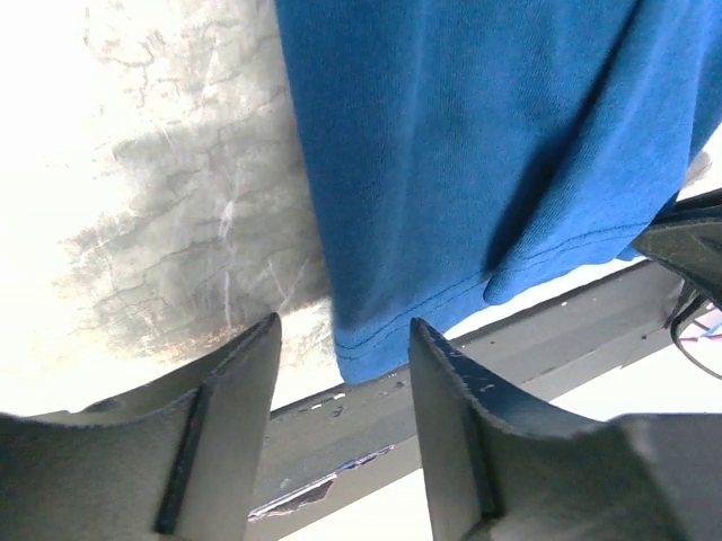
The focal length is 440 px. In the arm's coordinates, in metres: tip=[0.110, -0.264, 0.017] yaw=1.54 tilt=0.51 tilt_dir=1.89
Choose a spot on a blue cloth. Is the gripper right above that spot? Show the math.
Blue cloth: at (494, 143)
Going straight down, the gripper lands at: (339, 321)
Offset right in the image ≈ 0.055 m
Offset up in the image ≈ 0.053 m
Image right, in the arm's axes = (cos(yaw), sin(yaw)) = (cos(1.54), sin(1.54)) = (0.031, 1.000)
Image up, in the arm's axes = (-sin(yaw), cos(yaw)) = (-1.000, 0.031)
Move = offset right · image right + offset up · image up = 0.055 · (0.031, 1.000) + 0.053 · (-1.000, 0.031) = (-0.051, 0.057) m
New position = tip + move = (0.110, -0.264) + (-0.051, 0.057) = (0.059, -0.207) m
Length of the move = √((-0.051)² + 0.057²) = 0.076 m
Lined up (within 0.02 m)? 0.076 ≥ 0.02, so no
